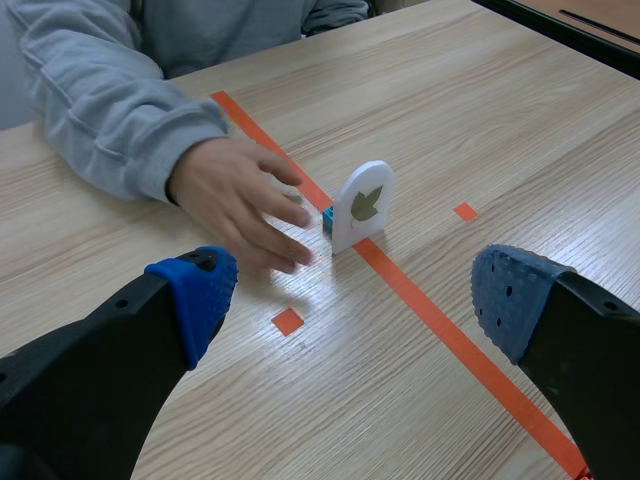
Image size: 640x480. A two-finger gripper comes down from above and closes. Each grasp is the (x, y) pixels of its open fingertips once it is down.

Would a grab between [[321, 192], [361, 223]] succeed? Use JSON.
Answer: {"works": true}

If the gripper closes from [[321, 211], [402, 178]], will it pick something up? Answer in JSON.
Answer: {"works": true}

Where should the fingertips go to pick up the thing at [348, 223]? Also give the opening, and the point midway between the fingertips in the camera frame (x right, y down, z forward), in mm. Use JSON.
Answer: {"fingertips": [[316, 212], [409, 180]], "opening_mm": 90, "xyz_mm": [35, -43, 331]}

